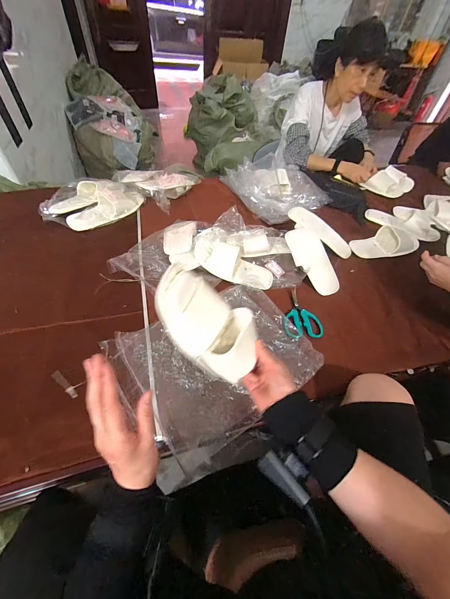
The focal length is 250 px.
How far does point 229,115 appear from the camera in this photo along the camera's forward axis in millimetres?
2331

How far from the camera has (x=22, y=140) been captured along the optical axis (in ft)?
4.328

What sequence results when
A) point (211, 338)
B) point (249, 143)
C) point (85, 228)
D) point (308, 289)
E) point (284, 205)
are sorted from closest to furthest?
point (211, 338), point (308, 289), point (85, 228), point (284, 205), point (249, 143)

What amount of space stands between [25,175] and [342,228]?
1566mm

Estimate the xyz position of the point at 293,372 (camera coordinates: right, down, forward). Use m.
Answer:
(0.150, 0.160, 0.547)

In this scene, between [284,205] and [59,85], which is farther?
[59,85]

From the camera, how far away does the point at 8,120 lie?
3.973ft

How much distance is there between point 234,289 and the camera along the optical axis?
2.168ft

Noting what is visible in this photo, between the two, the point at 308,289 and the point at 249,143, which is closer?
the point at 308,289

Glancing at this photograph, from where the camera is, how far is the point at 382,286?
0.744 metres

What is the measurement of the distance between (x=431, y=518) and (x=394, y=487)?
0.135 ft

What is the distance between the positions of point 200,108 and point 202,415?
9.094ft

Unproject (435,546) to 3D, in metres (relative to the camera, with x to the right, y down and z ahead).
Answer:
(0.216, 0.254, 0.257)

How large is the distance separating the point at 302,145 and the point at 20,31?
6.037ft

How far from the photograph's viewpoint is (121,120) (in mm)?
2129

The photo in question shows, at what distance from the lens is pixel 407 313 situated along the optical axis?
674 mm

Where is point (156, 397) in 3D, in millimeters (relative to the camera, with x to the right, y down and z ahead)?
(-137, 194, 497)

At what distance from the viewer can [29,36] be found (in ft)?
5.198

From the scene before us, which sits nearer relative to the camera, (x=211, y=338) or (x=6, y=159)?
(x=211, y=338)

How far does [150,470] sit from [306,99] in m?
1.429

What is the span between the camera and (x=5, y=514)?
0.493 m

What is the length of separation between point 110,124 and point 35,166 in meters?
0.824

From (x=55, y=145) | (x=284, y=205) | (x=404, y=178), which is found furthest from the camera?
(x=55, y=145)
